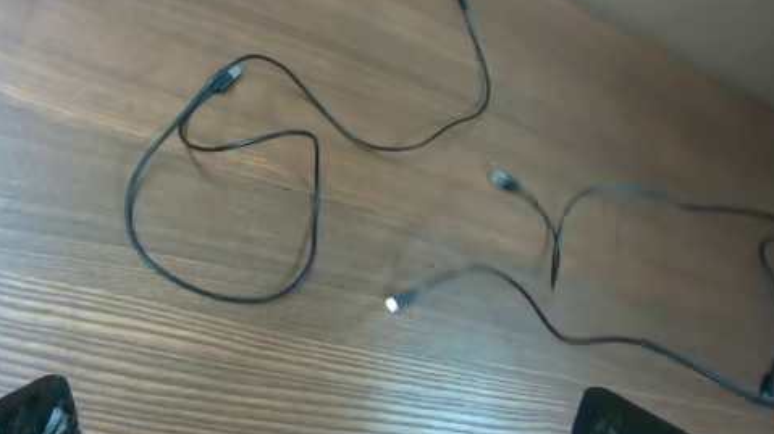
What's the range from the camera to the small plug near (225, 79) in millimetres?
452 millimetres
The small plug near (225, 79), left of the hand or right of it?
left
